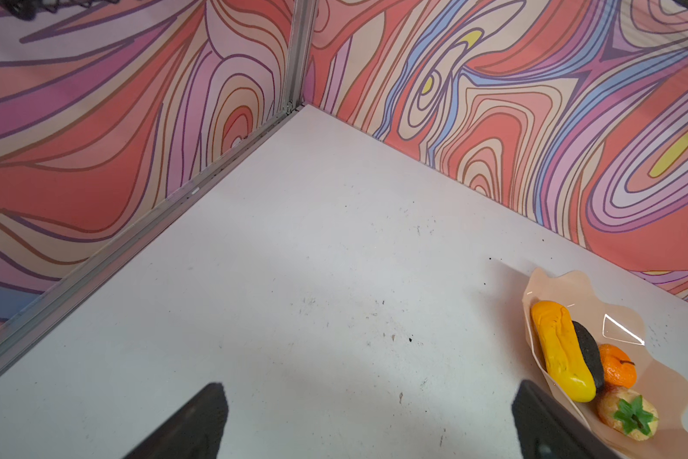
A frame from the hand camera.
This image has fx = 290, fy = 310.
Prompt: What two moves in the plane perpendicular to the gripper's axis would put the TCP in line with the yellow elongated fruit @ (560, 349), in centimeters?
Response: right 25.5cm, down 20.2cm

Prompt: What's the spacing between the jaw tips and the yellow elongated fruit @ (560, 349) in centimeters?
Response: 38.6cm

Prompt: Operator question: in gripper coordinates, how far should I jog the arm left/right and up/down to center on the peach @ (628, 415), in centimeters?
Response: right 31.0cm, down 23.9cm

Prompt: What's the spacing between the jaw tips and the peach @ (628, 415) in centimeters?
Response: 41.9cm

